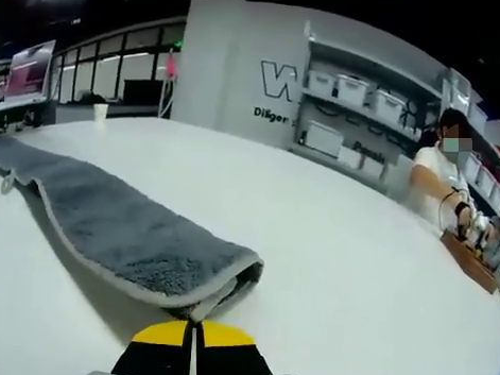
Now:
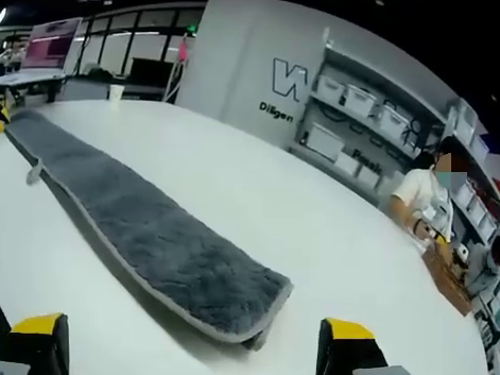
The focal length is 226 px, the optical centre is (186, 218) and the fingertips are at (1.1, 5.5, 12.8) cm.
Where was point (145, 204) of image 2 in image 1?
[102, 193]
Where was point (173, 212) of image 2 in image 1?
[130, 198]
